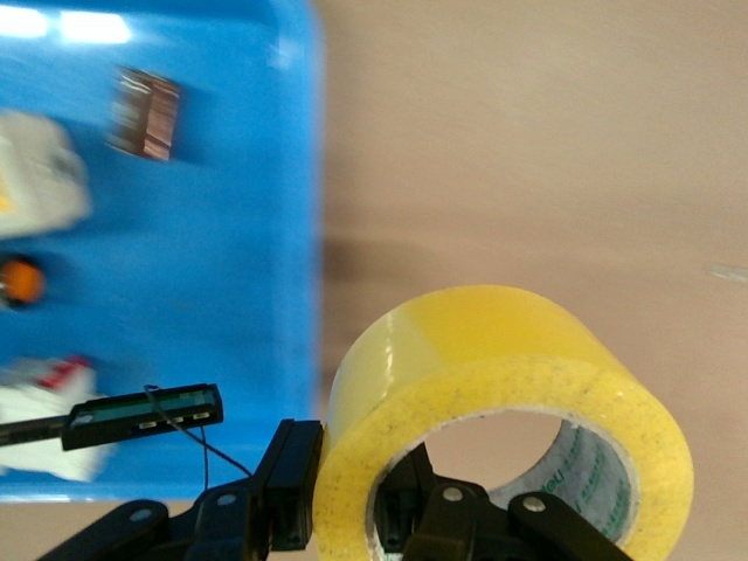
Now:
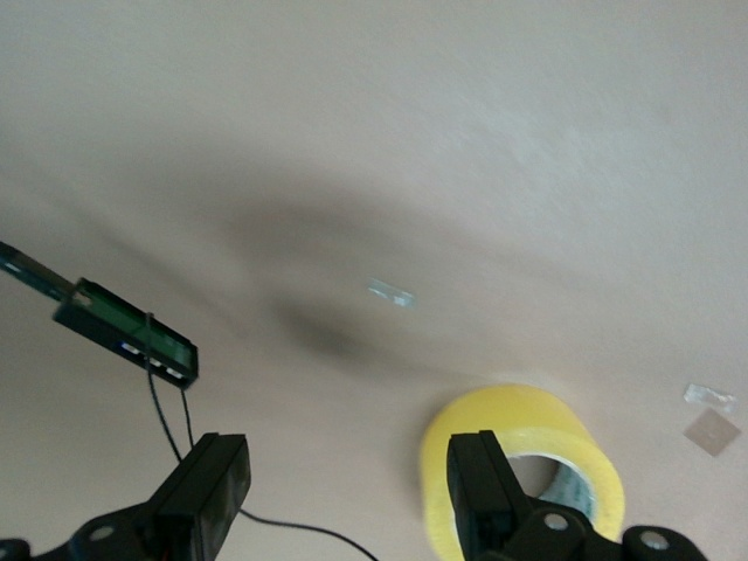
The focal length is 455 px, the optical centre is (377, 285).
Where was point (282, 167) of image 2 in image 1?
[644, 195]
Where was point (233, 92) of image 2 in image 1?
[604, 145]
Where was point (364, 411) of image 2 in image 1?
[706, 370]
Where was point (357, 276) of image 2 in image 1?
[703, 266]
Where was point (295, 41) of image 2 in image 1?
[657, 89]
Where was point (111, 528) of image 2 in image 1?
on the gripper
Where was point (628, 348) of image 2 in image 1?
out of view
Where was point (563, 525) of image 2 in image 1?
on the gripper
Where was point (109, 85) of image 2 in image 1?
[500, 165]
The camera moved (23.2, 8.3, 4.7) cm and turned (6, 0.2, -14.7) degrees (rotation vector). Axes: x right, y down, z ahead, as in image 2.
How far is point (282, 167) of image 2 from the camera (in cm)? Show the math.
In image 1: (644, 195)
Lens distortion: small
Corrected for the turn = (644, 195) rotated by (-6, -0.2, 14.7) degrees = (648, 313)
Disparity in x = 648 - 282 = 366 px
Pixels from centre = 648 - 377 = 271 px
Depth = (focal length · move right - pixels from centre · move ahead) / disparity = (455 · 23.2 - 271 · 4.7) / 366 = (10556 - 1273.7) / 366 = 9282.3 / 366 = 25.4 cm
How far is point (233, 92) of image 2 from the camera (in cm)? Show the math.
In image 1: (604, 145)
Lens distortion: small
Corrected for the turn = (604, 145) rotated by (-6, -0.2, 14.7) degrees = (619, 255)
Disparity in x = 619 - 233 = 386 px
Pixels from centre = 619 - 377 = 242 px
Depth = (focal length · move right - pixels from centre · move ahead) / disparity = (455 · 23.2 - 242 · 4.7) / 386 = (10556 - 1137.4) / 386 = 9418.6 / 386 = 24.4 cm
